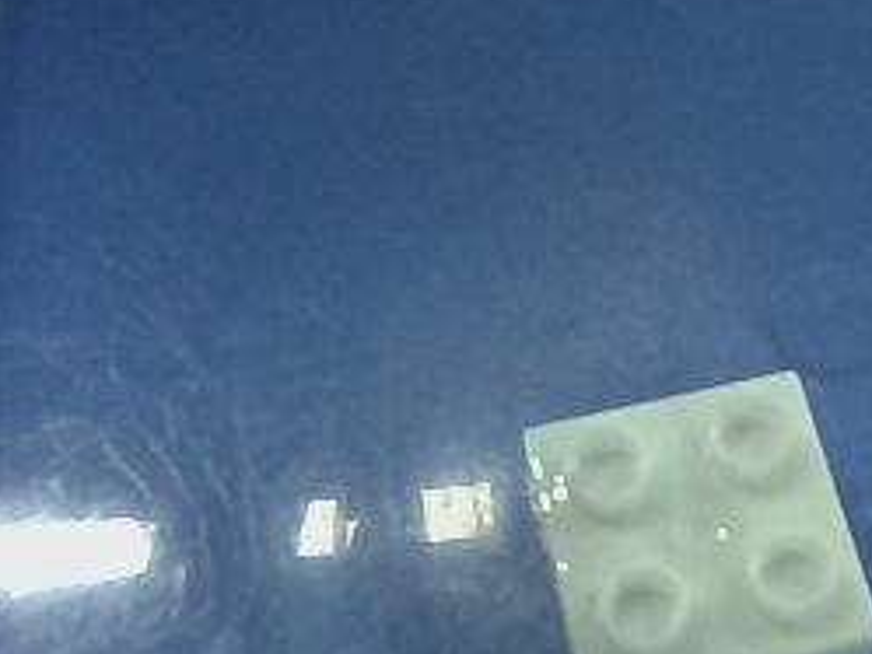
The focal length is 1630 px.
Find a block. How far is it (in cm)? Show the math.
Position in the image: (716, 599)
Endpoints: (557, 589), (844, 524)
Size in the image = sqrt((844 - 557)**2 + (589 - 524)**2) = 294 px
Actual size ~ 3.1 cm
Distance = focal length * actual size / size in the image = 1630 * 3.1 / 294 = 17.2 cm
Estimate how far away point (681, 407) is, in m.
0.18
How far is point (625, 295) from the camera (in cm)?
21.0
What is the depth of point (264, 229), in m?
0.21
